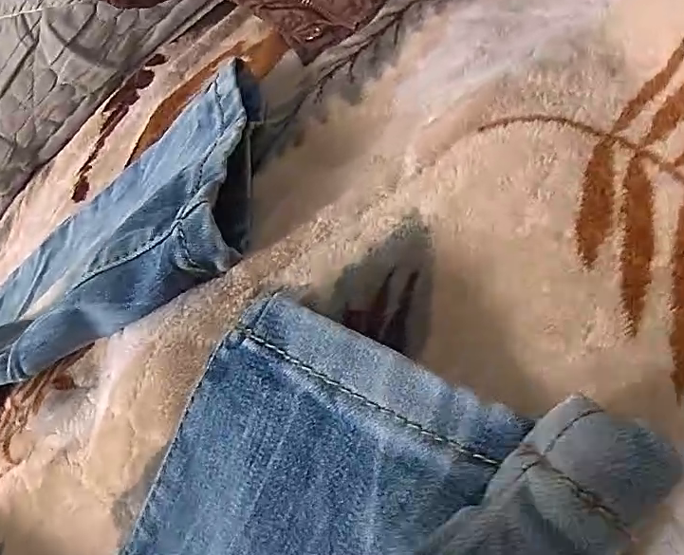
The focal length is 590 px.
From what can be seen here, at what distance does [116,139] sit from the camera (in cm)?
40.8

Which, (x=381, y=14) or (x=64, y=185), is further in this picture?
(x=64, y=185)

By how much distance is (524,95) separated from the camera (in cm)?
19.5

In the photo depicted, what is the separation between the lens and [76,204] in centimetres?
38.9

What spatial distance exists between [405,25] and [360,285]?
164 millimetres

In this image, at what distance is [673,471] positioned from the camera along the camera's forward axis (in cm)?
10.4

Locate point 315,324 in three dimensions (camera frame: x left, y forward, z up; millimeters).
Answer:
(7, 151, -12)

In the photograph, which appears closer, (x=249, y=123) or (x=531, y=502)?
(x=531, y=502)

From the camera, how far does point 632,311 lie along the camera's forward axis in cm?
13.2

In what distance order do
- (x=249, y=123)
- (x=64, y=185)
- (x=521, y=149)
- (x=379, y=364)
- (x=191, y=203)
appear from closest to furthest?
(x=379, y=364) → (x=521, y=149) → (x=191, y=203) → (x=249, y=123) → (x=64, y=185)

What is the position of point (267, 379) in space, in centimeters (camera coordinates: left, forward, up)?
(2.1, 15.6, -2.6)

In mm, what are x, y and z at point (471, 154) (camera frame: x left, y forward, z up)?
(-42, 193, 43)

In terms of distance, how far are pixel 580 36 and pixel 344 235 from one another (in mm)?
120

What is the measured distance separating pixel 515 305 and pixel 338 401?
5.3cm

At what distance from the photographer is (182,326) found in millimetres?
210

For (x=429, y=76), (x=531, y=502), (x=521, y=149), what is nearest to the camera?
(x=531, y=502)

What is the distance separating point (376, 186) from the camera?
0.213 meters

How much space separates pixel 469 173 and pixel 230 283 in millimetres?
94

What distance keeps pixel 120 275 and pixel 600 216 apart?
6.74 inches

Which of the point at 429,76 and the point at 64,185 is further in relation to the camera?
the point at 64,185

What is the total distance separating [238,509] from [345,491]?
0.111 feet

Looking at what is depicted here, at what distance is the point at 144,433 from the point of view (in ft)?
0.654

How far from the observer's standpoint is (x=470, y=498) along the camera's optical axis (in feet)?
0.394
